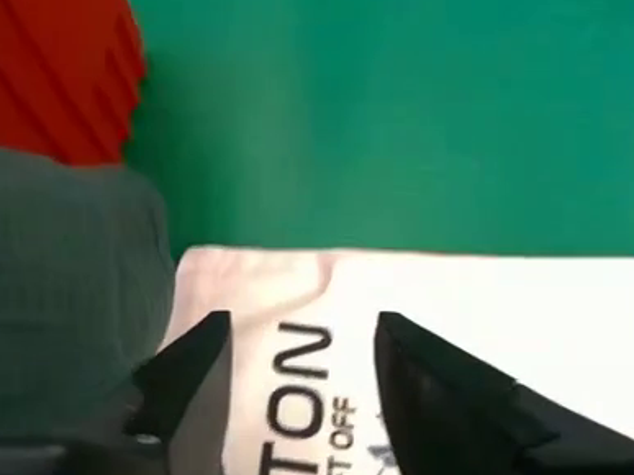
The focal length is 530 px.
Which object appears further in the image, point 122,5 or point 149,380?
point 122,5

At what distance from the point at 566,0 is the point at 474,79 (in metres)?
0.10

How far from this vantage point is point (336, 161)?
36.3 cm

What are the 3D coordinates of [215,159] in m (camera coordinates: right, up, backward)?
(-0.073, 0.055, -0.373)

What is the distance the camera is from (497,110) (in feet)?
1.22

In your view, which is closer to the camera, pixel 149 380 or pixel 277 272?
pixel 149 380

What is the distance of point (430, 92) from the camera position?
38.4 centimetres

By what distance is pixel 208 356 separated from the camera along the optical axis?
81mm

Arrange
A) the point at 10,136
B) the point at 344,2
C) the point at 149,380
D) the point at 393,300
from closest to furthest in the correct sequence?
the point at 149,380 < the point at 10,136 < the point at 393,300 < the point at 344,2

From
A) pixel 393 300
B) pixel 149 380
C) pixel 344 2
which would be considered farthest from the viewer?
pixel 344 2

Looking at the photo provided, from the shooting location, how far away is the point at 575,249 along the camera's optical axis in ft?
1.06

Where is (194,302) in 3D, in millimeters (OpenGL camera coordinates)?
(-74, -39, -309)

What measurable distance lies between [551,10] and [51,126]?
0.35 meters

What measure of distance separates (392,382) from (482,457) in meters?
0.03

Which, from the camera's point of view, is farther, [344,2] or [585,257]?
[344,2]

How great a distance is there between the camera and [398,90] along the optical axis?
0.39 meters

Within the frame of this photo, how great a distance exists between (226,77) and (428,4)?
163mm

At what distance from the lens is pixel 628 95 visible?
0.37 metres

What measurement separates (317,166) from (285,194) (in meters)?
0.03

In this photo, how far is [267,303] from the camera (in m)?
0.31

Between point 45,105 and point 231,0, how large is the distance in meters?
0.24

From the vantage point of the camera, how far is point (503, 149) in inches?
14.07

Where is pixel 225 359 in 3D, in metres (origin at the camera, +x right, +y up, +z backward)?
(-0.016, -0.021, -0.091)
